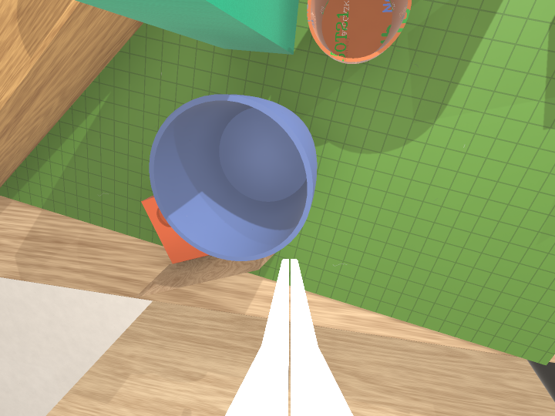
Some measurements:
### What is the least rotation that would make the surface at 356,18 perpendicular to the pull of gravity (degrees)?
~0°

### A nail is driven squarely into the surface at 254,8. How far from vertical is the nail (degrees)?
~90°

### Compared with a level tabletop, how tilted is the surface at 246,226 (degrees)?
~85°

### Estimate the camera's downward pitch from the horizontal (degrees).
~66°

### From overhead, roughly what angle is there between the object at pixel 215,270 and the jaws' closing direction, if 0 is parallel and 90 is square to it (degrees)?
~20°

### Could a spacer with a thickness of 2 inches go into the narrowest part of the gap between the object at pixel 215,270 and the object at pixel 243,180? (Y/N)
N

